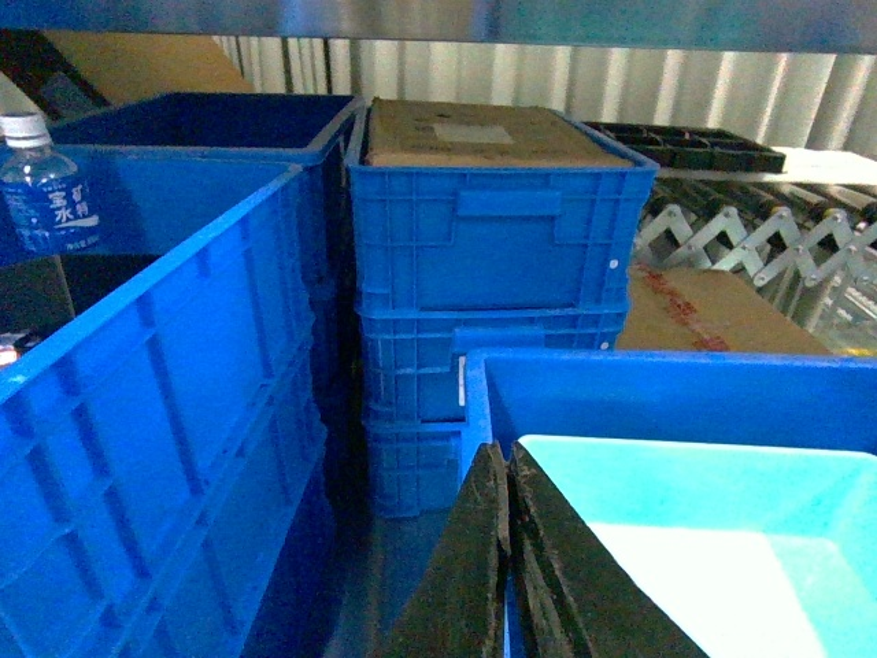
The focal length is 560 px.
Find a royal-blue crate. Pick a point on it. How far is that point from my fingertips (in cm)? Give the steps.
Where the fingertips would meet: at (498, 470), depth ≈ 10.0 cm
Royal-blue crate: at (452, 239), depth ≈ 57.0 cm
Ahead = object depth - fingertip depth = 57.0 - 10.0 = 47.0 cm
Right of the fingertips ≈ -0.5 cm
Down from the fingertips ≈ -12.9 cm
Total distance = √(ahead² + right² + down²) = √(47.0² + (-0.5)² + (-12.9)²) = 48.7 cm
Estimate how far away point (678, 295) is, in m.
0.972
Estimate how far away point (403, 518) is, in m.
0.756
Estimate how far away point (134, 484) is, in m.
0.292
